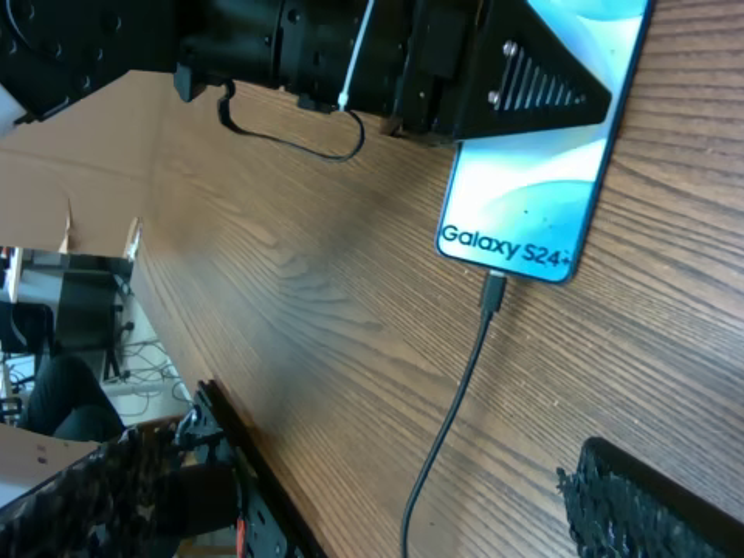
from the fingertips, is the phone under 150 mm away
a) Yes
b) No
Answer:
b)
